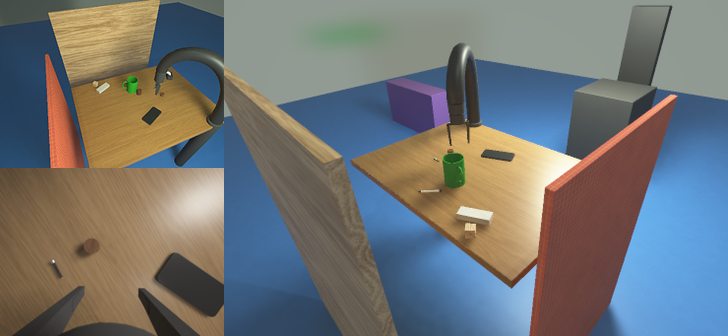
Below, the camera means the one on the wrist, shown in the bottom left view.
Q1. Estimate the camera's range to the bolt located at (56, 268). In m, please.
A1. 0.204 m

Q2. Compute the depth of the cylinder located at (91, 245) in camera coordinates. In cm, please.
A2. 18.9 cm

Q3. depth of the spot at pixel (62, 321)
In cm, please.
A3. 7.9 cm

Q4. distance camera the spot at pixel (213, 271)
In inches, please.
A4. 8.4 in

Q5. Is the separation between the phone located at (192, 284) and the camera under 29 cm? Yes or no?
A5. yes

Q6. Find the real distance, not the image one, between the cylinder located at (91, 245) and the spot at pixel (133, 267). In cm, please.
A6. 9.3 cm

